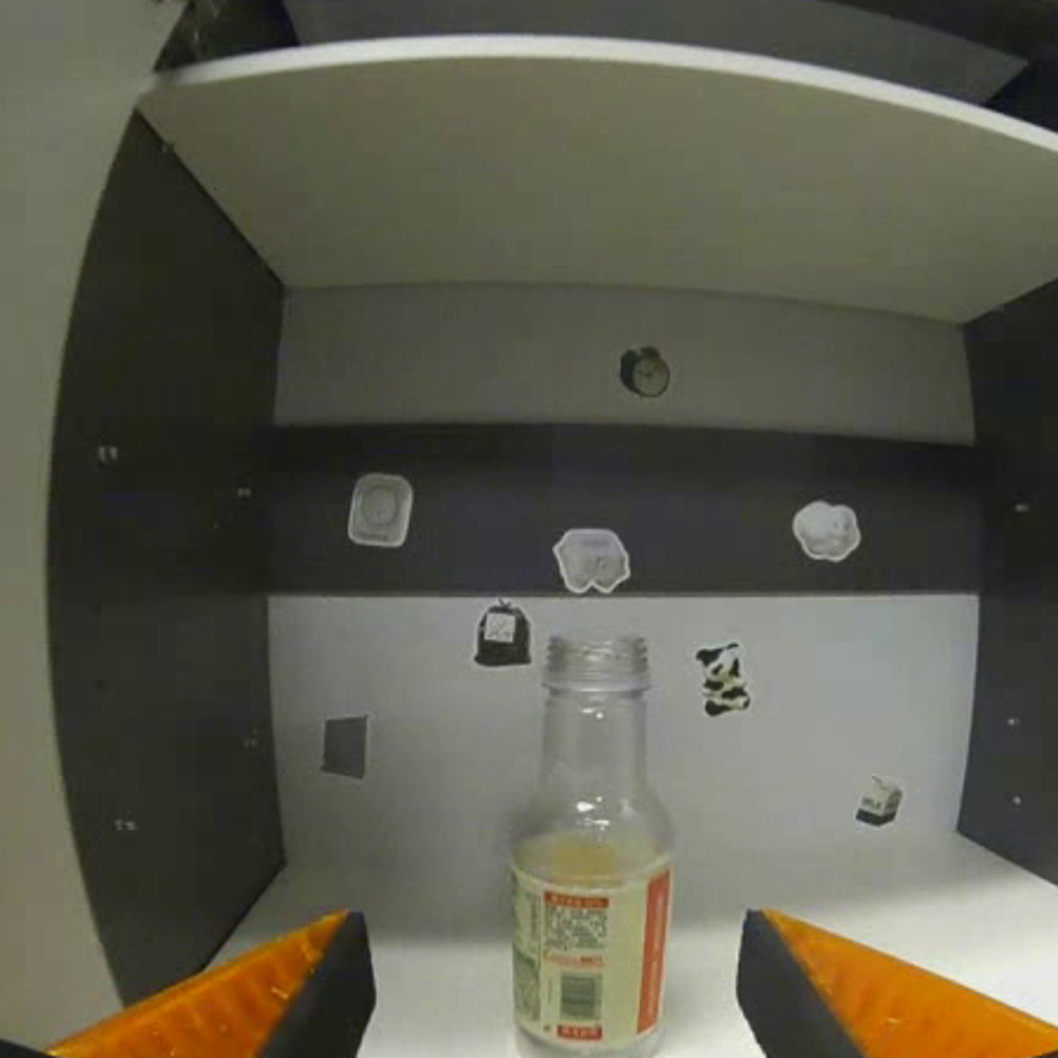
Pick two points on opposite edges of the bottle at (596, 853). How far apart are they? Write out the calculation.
Physical span ≈ 5.6 cm
Opposite edges: (513, 853), (671, 853)
Span in the image = 671 - 513 = 158 px
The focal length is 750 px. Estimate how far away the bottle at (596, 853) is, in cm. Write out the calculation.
Depth = focal length · physical span / span in the image = 750 · 5.6 / 158 = 26.6 cm
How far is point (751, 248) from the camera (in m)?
0.382
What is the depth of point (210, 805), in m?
0.335
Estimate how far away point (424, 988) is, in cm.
31.5
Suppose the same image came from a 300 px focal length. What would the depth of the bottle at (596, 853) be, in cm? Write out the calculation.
Depth = focal length · physical span / span in the image = 300 · 5.6 / 158 = 10.6 cm
